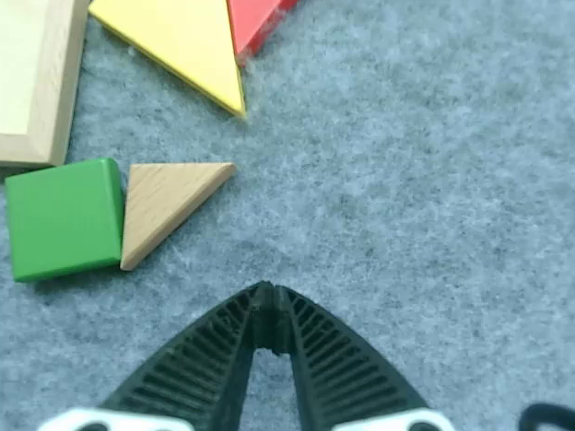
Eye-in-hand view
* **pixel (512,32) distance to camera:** 14 cm
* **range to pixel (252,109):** 14 cm
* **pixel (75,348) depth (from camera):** 13 cm
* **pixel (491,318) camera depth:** 13 cm
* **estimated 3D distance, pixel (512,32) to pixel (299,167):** 9 cm
